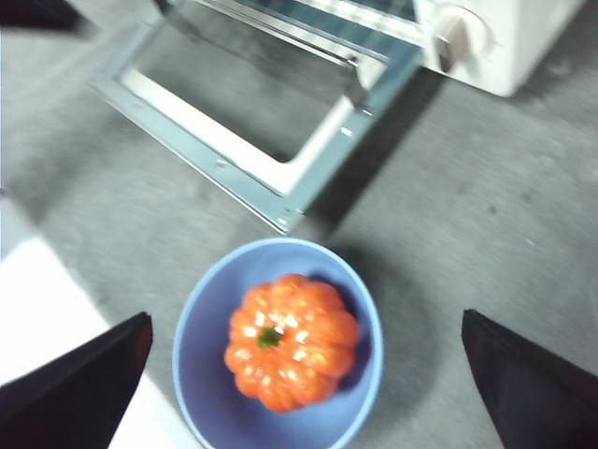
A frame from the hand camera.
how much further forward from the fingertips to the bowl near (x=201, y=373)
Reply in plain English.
Measured along the approach axis, the fingertips are short of the bowl near (x=201, y=373) by 120 mm.
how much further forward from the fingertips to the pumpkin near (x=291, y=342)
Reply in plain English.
Measured along the approach axis, the fingertips are short of the pumpkin near (x=291, y=342) by 97 mm.
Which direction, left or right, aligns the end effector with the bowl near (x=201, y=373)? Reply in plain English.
To center on the bowl near (x=201, y=373), the arm must translate left.
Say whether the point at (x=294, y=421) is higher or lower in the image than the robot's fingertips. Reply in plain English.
In the image, the point at (x=294, y=421) appears lower than the robot's fingertips.
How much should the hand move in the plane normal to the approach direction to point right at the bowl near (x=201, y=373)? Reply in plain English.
Aligning the claw with the bowl near (x=201, y=373) in the end effector's frame takes 70 mm to the left and 121 mm down.
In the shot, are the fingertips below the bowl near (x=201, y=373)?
No.
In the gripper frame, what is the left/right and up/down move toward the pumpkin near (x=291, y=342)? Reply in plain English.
The in-plane displacement from the gripper axis to the pumpkin near (x=291, y=342) amounts to 10 mm to the left and 79 mm down.
